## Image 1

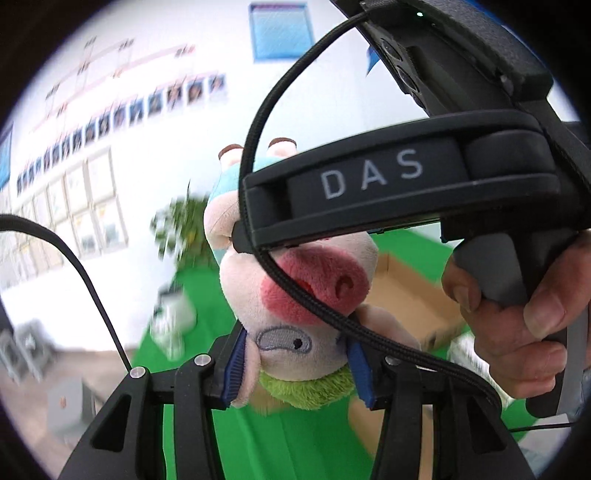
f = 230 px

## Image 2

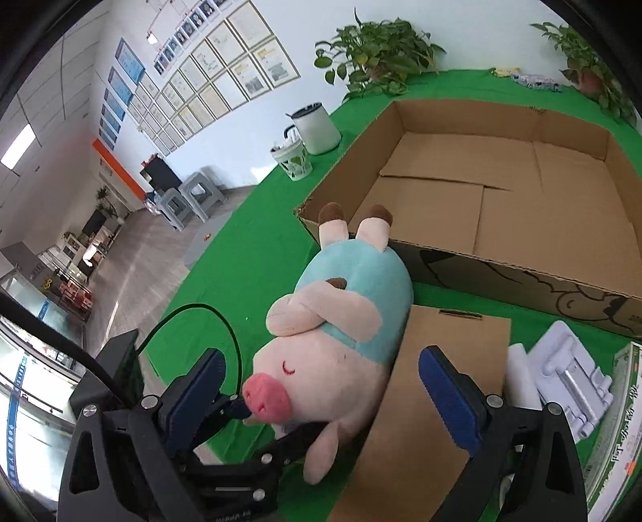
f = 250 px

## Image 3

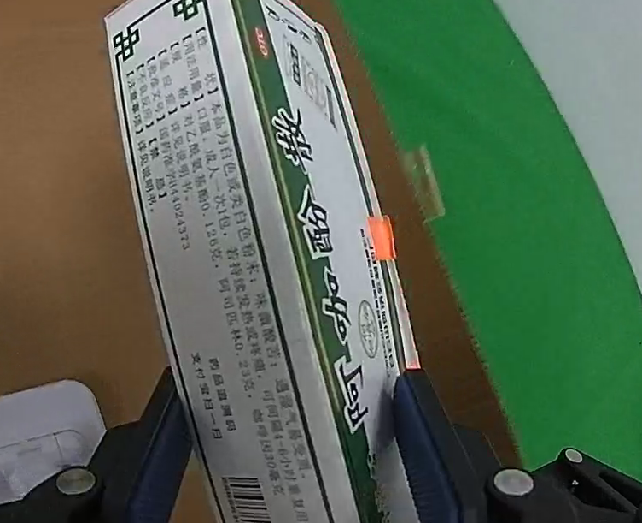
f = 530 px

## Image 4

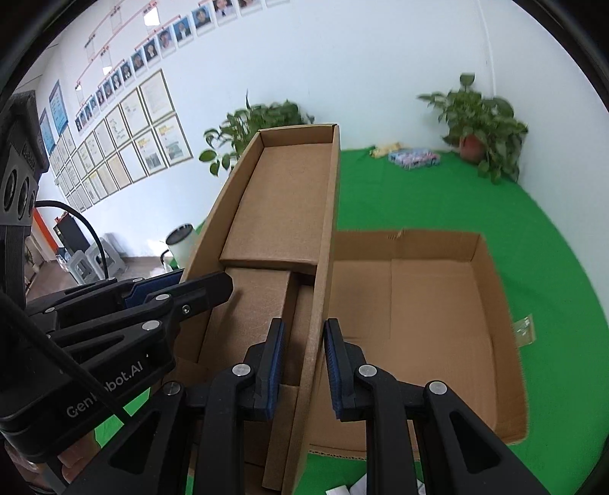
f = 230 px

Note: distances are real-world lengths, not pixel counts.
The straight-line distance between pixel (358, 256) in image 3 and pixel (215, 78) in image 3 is 5.3 centimeters.
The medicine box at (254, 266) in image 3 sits 10.0 centimeters from the camera.
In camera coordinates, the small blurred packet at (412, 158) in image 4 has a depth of 79.1 centimeters.
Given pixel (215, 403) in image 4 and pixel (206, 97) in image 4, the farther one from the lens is pixel (206, 97) in image 4.
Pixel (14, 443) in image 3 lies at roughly 15.7 centimeters from the camera.
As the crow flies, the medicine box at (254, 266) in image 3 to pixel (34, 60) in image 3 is 21.0 centimeters.
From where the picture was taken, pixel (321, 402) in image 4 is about 28.6 centimeters away.
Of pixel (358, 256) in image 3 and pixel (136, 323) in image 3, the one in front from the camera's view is pixel (358, 256) in image 3.
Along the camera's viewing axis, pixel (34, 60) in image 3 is 22.5 centimeters out.
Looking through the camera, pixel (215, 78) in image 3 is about 10.3 centimeters away.
